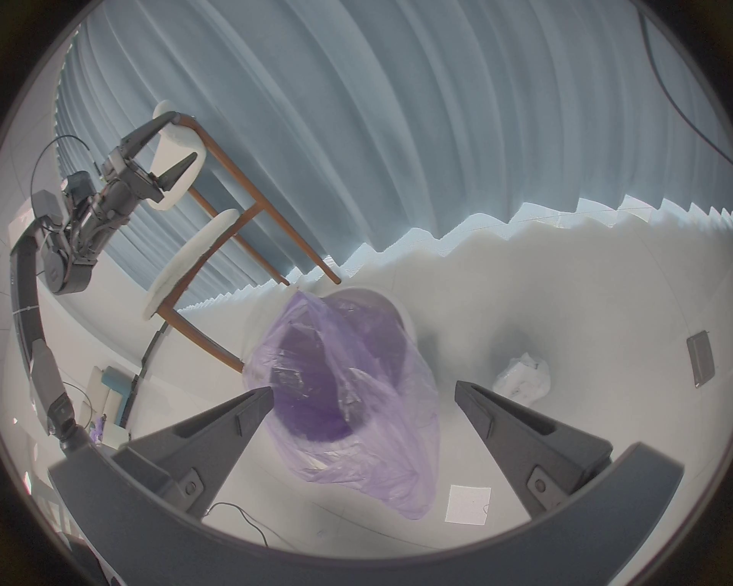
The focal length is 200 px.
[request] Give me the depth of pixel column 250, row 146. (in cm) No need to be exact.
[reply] 43 cm
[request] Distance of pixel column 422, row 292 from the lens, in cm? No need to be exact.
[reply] 52 cm
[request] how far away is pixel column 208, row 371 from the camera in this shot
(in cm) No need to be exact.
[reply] 81 cm
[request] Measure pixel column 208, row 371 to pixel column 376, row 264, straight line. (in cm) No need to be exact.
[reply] 99 cm
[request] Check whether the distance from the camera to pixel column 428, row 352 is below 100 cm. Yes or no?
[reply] yes
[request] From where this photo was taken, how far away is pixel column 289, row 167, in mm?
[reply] 509 mm
